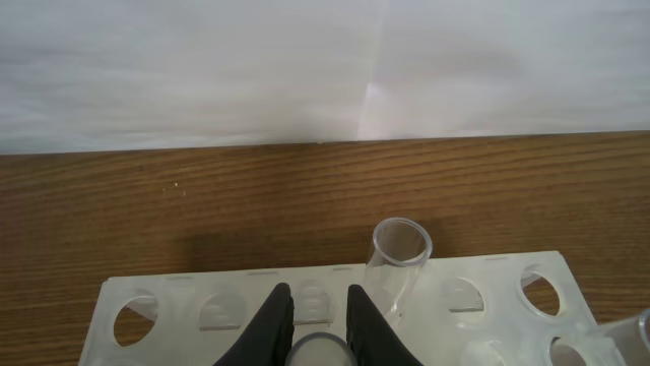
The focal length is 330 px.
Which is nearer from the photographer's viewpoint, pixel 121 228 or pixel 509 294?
pixel 509 294

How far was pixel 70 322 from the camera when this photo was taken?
0.199 m

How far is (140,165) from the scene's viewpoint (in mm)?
268

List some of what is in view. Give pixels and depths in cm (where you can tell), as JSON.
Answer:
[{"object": "rack", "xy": [194, 299], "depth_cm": 12.1}, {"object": "tube", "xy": [320, 349]}]

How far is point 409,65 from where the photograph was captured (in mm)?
229

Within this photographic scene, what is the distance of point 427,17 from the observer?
20.3cm

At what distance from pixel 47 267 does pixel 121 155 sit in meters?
0.099

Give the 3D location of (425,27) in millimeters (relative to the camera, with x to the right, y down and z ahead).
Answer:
(67, -99, 207)

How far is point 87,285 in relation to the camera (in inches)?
8.34

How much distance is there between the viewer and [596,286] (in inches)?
8.61

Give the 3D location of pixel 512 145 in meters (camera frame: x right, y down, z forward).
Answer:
(0.171, -0.034, 0.289)

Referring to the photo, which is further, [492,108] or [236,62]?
[492,108]

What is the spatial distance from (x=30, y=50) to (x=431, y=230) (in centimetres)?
28.7

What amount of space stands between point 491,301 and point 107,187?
269mm

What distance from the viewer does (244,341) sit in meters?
0.066

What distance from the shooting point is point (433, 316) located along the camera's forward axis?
0.120 metres

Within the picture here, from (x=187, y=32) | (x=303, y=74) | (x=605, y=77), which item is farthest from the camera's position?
(x=605, y=77)

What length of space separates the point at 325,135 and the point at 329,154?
0.016 metres
